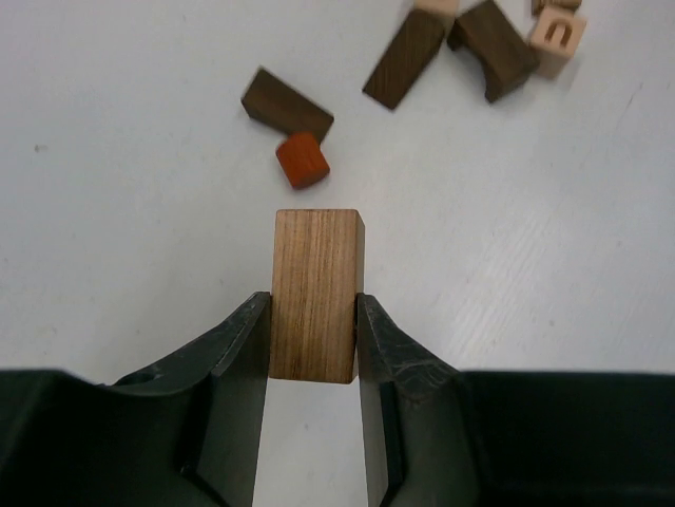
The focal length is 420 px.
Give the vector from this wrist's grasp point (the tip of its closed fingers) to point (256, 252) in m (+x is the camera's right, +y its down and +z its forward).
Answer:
(-0.047, -0.020, 0.150)

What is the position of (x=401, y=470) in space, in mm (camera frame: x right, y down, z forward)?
(11, 34, 65)

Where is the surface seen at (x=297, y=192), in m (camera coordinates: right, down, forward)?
(-0.023, -0.047, 0.303)

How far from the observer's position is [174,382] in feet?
0.231

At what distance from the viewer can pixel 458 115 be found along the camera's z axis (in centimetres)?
30.2

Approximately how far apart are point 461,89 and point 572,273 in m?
0.153

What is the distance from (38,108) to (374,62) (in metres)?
0.267

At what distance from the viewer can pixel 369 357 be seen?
9.7cm

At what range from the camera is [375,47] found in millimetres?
313

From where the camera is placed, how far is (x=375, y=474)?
8.6 centimetres

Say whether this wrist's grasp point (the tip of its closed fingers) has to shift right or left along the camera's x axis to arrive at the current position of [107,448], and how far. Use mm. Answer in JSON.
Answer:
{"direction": "left", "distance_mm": 20}

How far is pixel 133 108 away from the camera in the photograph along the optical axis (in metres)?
0.319

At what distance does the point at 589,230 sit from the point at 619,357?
87mm

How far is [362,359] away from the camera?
0.389ft

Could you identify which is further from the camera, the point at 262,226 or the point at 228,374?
the point at 262,226

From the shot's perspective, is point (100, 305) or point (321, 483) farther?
point (100, 305)

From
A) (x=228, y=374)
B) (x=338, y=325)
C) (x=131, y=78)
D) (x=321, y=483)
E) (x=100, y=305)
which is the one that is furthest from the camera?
(x=131, y=78)

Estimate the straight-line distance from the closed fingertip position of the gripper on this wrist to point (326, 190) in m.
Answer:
0.166

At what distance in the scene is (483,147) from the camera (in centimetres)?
29.8

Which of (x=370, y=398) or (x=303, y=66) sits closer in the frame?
(x=370, y=398)

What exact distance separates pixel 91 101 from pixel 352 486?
13.59 inches

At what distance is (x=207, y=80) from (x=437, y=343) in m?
0.260

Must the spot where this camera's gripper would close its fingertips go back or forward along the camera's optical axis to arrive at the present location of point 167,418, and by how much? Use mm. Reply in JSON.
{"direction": "back", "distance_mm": 95}

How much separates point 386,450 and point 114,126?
1.094 feet

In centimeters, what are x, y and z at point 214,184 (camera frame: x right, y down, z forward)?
(-8.5, -5.4, 30.8)

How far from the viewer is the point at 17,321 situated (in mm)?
304

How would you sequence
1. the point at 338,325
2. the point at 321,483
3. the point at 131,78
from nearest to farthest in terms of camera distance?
the point at 338,325 < the point at 321,483 < the point at 131,78
